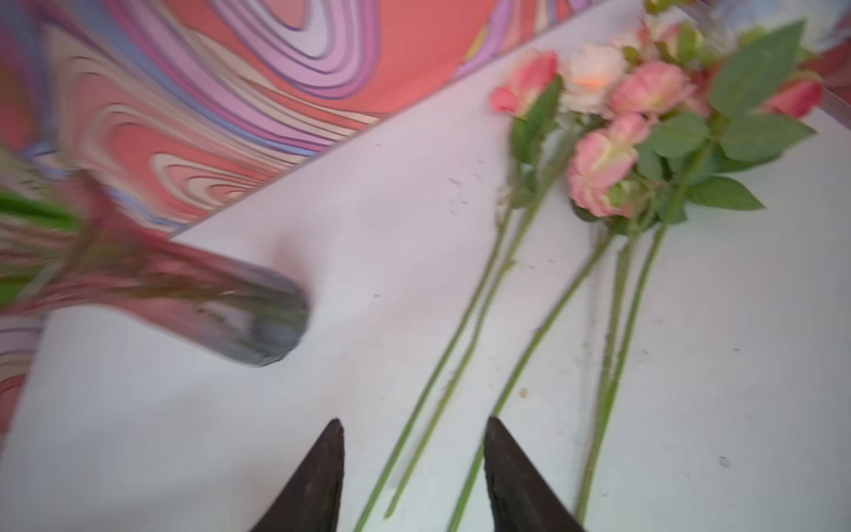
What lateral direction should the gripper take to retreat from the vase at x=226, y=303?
Right.
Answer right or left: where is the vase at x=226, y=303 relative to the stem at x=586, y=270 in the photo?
Left.
